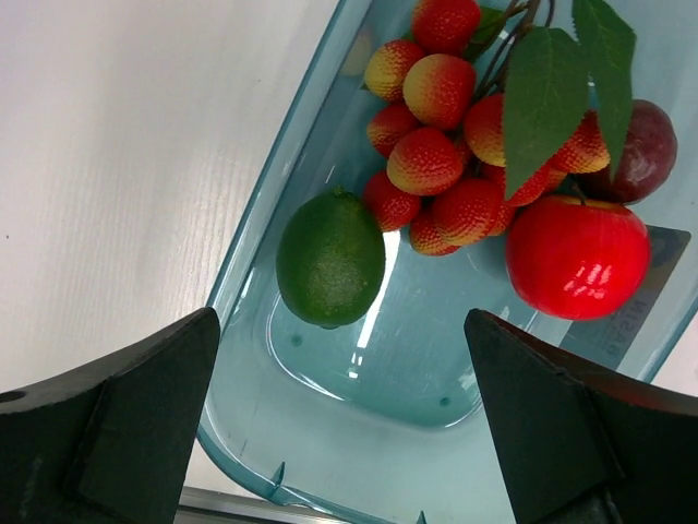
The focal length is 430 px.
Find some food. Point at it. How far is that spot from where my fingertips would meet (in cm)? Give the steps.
Where the fingertips would meet: at (345, 321), depth ~ 14.9 cm
Food: at (331, 255), depth ~ 23.8 cm
Forward = object depth - fingertip depth = 23.8 - 14.9 = 8.9 cm
Right of the fingertips ~ -0.9 cm
Down from the fingertips ~ -2.5 cm
Distance = sqrt(forward**2 + right**2 + down**2) = sqrt(8.9**2 + (-0.9)**2 + (-2.5)**2) = 9.3 cm
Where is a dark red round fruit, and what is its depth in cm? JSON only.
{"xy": [648, 158], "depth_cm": 25.0}
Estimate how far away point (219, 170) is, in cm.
28.6
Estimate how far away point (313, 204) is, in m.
0.246
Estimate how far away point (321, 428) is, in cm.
33.5
